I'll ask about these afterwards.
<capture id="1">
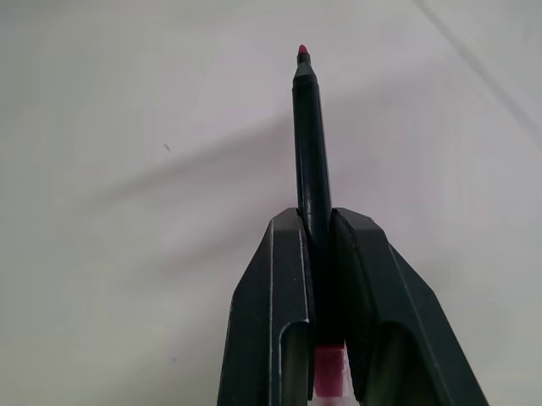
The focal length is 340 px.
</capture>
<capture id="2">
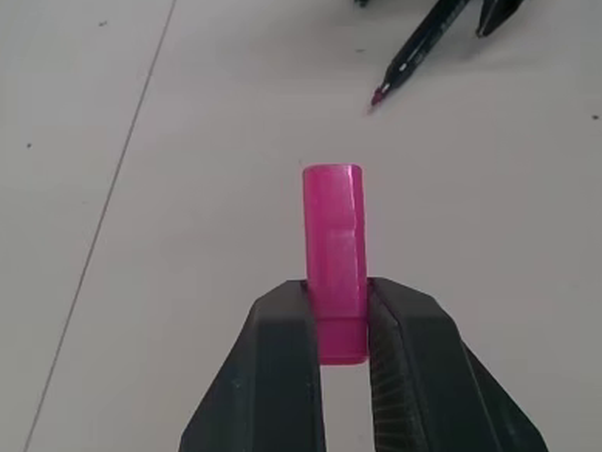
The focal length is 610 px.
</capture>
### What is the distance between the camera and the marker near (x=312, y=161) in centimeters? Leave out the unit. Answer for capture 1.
9.5

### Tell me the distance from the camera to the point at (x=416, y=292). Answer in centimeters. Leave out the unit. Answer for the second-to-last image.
6.2

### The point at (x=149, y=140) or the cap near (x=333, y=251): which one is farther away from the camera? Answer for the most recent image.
point at (x=149, y=140)

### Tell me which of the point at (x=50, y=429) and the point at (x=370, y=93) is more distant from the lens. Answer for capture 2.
point at (x=370, y=93)

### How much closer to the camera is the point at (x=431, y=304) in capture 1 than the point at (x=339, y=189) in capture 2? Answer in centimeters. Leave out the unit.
3.8

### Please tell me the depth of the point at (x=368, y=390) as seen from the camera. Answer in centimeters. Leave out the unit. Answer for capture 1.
6.5

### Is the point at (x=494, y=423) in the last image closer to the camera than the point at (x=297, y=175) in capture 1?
yep

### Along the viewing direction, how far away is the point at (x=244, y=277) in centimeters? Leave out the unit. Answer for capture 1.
6.7

